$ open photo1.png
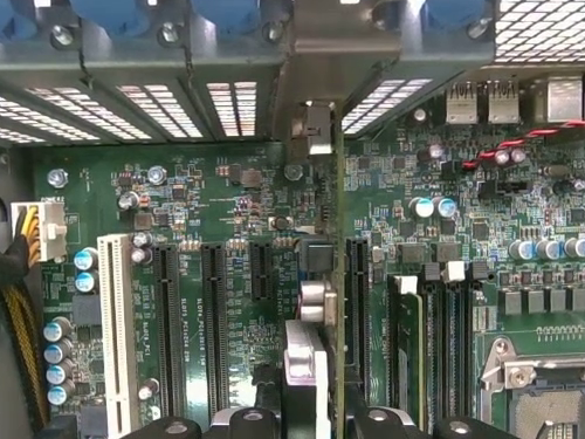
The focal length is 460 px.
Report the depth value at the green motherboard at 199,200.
20 cm

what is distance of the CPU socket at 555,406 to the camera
21 cm

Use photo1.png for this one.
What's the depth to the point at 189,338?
20 cm

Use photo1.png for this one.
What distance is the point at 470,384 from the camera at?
21 cm

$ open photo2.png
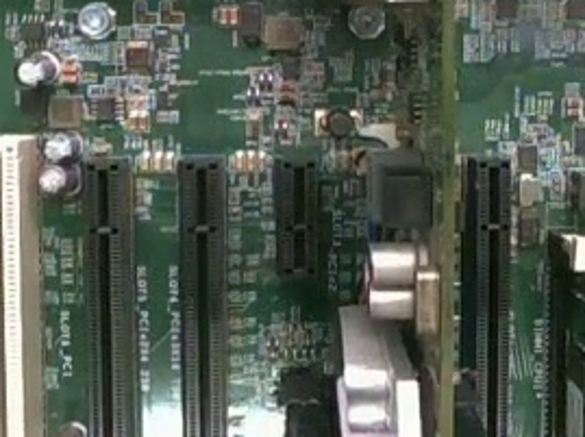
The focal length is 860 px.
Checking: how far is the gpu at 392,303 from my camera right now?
13 cm

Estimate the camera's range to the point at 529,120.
19 cm

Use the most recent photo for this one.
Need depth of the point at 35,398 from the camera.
19 cm

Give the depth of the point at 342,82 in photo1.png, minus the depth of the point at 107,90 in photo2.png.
-8 cm

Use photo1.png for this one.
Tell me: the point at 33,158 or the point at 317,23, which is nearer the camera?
The point at 317,23

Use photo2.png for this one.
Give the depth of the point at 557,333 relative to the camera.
19 cm

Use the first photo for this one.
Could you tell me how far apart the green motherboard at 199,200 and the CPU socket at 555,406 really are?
19 cm

